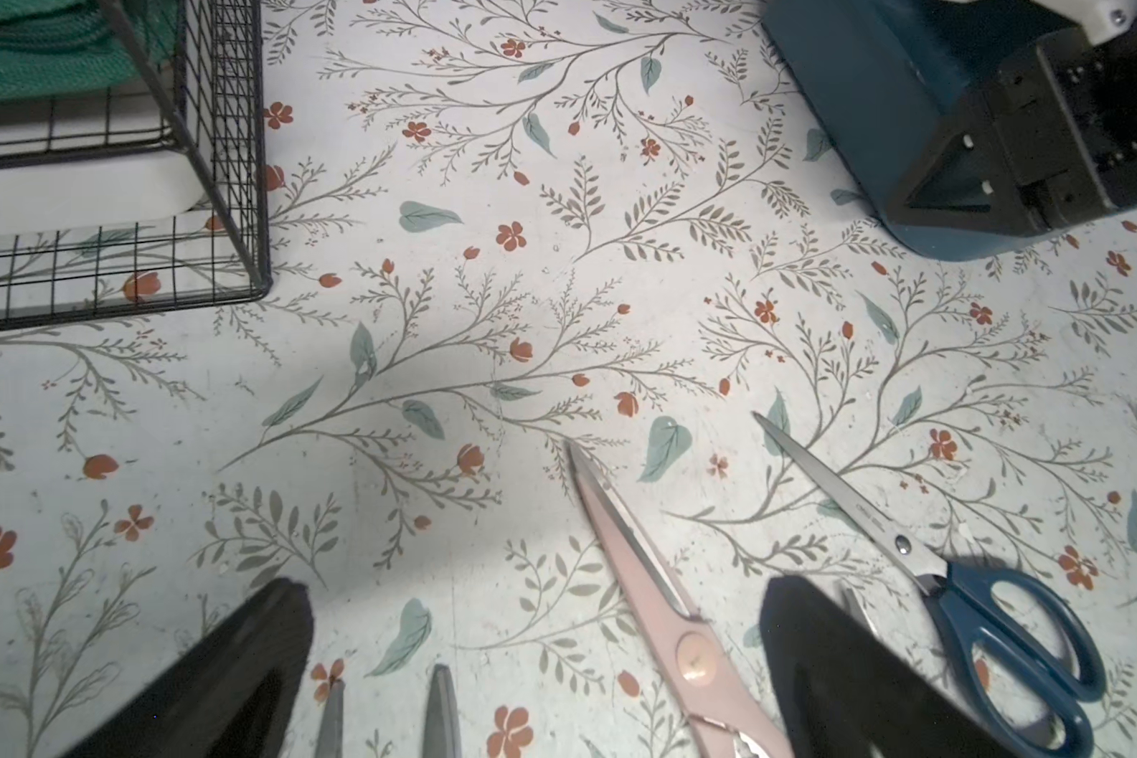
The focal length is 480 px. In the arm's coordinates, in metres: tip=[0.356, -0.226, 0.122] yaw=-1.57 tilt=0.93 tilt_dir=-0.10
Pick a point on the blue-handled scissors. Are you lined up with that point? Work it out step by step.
Blue-handled scissors: at (973, 622)
Going straight down, the gripper lands at: (492, 588)
Offset right in the image ≈ 0.204 m
Offset up in the image ≈ -0.013 m
Image right, in the arm's axes = (cos(yaw), sin(yaw)) = (cos(-1.57), sin(-1.57)) = (0.001, -1.000)
Image up, in the arm's axes = (-sin(yaw), cos(yaw)) = (1.000, 0.001)
Move = offset right × image right + offset up × image up = 0.204 × (0.001, -1.000) + (-0.013) × (1.000, 0.001) = (-0.013, -0.204) m
Goal = tip + move = (0.356, -0.226) + (-0.013, -0.204) = (0.343, -0.430) m
Length of the move = √((-0.013)² + (-0.204)²) = 0.204 m
Lined up (within 0.02 m)? 0.204 ≥ 0.02, so no
